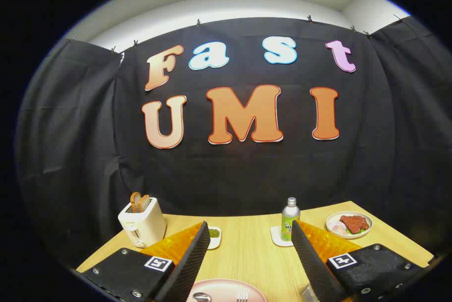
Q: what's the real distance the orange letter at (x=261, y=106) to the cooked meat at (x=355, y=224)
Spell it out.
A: sixty-nine centimetres
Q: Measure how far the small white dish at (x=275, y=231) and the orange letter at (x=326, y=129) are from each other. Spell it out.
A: fifty-eight centimetres
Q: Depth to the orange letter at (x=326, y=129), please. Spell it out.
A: seventy-three centimetres
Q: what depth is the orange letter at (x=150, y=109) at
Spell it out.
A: seventy-three centimetres
